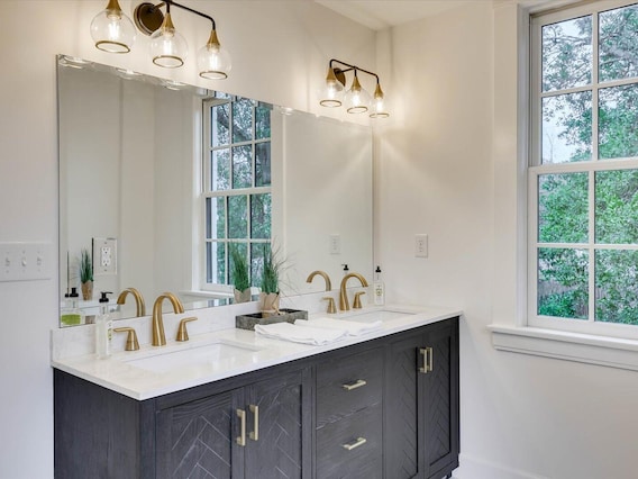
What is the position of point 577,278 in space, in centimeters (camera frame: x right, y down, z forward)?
(115, 17, 229)

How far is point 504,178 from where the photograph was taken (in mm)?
2416

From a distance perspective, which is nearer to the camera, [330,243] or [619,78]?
[619,78]

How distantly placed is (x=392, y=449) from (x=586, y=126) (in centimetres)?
164

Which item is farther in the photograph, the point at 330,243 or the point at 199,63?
the point at 330,243

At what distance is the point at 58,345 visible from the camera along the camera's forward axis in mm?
1658

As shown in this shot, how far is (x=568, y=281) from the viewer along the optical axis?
91.1 inches

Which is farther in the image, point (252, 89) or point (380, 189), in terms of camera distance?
point (380, 189)

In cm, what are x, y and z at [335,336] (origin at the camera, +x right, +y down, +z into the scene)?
(6, 35, 190)

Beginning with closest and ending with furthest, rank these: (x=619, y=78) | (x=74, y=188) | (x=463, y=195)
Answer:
(x=74, y=188) → (x=619, y=78) → (x=463, y=195)

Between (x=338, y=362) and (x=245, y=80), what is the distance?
1.25 metres

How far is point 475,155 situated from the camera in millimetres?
2541

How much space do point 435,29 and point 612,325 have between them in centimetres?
167

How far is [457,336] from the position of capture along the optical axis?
103 inches

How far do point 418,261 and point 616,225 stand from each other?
95 cm

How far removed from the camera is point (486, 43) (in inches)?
98.4

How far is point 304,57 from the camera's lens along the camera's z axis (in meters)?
2.52

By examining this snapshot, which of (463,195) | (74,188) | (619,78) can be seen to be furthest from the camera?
(463,195)

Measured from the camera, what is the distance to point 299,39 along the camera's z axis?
8.19 ft

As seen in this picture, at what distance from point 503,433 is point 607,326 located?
2.31ft

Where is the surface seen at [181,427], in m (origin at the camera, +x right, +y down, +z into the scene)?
(-0.37, 0.51, 1.41)

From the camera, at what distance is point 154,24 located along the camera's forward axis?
74.3 inches

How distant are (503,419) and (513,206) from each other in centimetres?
102
